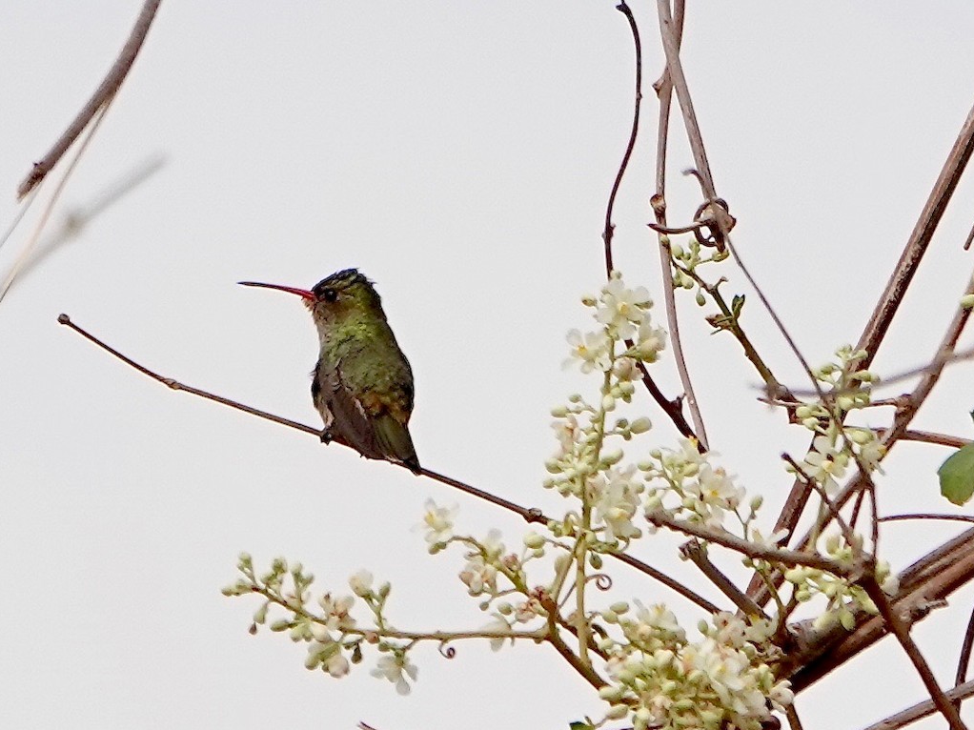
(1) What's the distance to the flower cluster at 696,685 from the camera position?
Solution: 60.4 cm.
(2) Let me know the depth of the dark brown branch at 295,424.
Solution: 71.7 cm.
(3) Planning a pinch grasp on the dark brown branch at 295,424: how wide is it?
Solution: 0.3 cm.
